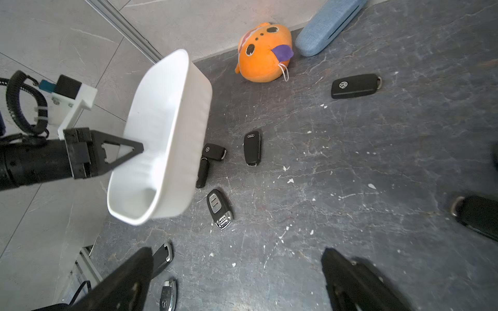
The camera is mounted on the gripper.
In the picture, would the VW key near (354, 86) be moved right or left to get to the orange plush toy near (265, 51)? Left
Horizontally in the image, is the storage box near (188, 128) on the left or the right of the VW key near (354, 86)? Left
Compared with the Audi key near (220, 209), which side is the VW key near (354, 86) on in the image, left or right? Right
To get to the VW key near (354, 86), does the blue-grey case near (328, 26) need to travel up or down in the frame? Down
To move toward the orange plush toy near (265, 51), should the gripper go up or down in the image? Up
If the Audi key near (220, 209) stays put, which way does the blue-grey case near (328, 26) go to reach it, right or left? Left
